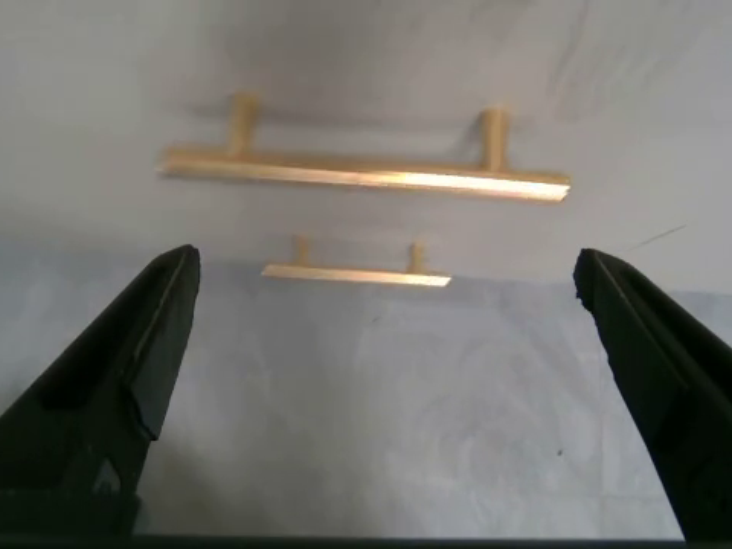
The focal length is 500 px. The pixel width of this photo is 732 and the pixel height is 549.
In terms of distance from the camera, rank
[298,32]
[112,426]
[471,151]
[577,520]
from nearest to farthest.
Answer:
[112,426] < [298,32] < [471,151] < [577,520]

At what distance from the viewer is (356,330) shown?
1.841 feet

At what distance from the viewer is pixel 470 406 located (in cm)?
54.3

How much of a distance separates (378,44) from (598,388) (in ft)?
1.60

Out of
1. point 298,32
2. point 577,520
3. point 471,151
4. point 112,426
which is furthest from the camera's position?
point 577,520

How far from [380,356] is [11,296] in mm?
444

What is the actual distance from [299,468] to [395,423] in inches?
4.58

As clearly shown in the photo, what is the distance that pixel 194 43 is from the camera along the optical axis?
19.3 centimetres

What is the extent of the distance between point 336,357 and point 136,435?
1.519ft

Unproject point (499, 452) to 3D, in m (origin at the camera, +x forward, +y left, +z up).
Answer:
(0.539, -0.143, -0.191)

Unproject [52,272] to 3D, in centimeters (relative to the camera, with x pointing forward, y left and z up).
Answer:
(58.6, 37.7, 0.3)

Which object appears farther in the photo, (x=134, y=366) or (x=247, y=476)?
(x=247, y=476)

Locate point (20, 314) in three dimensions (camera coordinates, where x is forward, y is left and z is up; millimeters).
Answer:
(577, 410, -48)

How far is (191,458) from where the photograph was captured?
1.770ft

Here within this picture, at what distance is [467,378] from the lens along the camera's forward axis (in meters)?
0.55

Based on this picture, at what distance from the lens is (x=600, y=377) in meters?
0.55

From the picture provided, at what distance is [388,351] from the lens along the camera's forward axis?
55.5 centimetres

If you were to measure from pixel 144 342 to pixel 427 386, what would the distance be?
1.562 ft

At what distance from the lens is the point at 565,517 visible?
1.737ft

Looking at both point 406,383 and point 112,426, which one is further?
point 406,383

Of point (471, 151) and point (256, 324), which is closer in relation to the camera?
point (471, 151)

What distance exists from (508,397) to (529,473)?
3.29 inches

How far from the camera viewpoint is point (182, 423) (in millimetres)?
546
